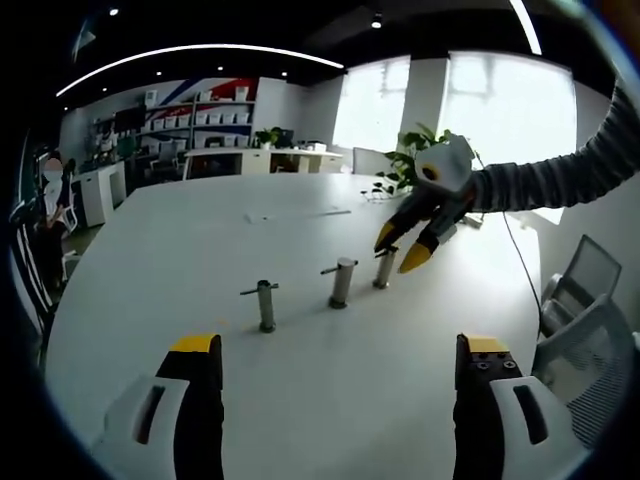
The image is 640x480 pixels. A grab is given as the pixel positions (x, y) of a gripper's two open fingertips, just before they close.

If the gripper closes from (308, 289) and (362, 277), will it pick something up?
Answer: Yes

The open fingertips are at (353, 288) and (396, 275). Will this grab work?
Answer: No

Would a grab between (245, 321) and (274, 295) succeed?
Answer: Yes

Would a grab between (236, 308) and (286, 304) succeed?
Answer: Yes

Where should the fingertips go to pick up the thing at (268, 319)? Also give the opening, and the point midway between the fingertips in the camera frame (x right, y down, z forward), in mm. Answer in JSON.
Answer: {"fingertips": [[236, 299], [291, 314]], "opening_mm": 62, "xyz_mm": [-72, 64, 201]}

